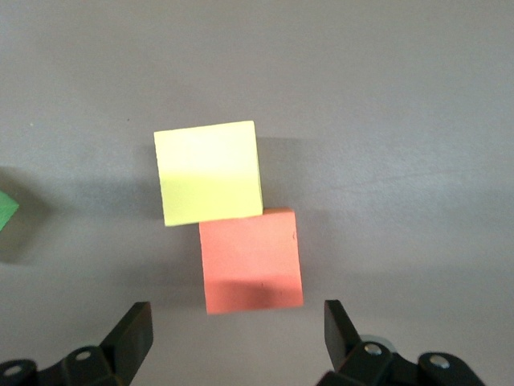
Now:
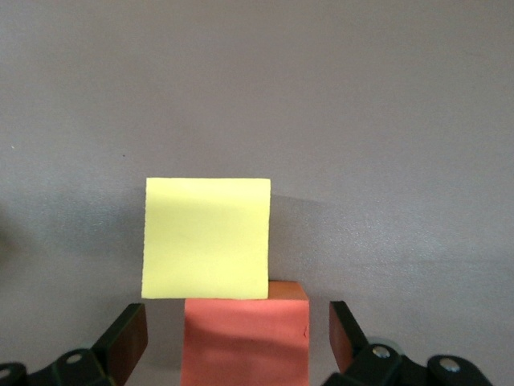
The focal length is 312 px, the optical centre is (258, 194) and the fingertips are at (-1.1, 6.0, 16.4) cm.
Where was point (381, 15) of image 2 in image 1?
out of view
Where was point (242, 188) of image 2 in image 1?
[231, 130]
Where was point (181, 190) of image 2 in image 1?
[183, 138]
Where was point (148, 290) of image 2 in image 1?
[170, 219]
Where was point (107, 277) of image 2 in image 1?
[132, 222]
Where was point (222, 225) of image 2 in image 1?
[219, 161]
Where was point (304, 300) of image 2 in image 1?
[291, 212]
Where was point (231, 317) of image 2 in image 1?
[235, 232]
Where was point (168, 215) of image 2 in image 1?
[175, 158]
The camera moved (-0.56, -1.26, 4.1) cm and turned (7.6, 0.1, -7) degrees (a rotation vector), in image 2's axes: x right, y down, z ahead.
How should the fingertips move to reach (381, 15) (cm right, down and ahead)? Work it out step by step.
Same point in image 1: out of view, so can't triangulate
Depth ≈ 23.2 cm
Right of the camera ≈ 9.2 cm
Down from the camera ≈ -13.5 cm
From the fingertips = (right, down, depth) - fingertips = (9.2, -13.5, 23.2) - (-1.1, 6.0, 16.4) = (10.3, -19.5, 6.8) cm
Between the fingers? no
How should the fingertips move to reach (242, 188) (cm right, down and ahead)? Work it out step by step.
Same point in image 1: (231, 130)
Lens distortion: small
Corrected for the turn = (231, 130) rotated by (-7.6, -0.1, 7) degrees = (236, 169)
Shift in y = 169 - 188 = -19 px
Pixels from centre = 169 - 194 = -25 px
Depth = (focal length * move down - pixels from centre * move ahead) / shift = (312 * (-1.26) - (-25) * 4.1) / (-19) = (-393.12 - (-102.5)) / (-19) = -290.62 / (-19) = 15.3 cm
Right of the camera = (x - centre x) * depth / focal length = (242 - 258) * 15.3 / 312 = -0.8 cm
Down from the camera = (y - centre y) * depth / focal length = (188 - 194) * 15.3 / 312 = -0.3 cm
From the fingertips = (right, down, depth) - fingertips = (-0.8, -0.3, 15.3) - (-1.1, 6.0, 16.4) = (0.3, -6.3, -1.1) cm
Between the fingers? no
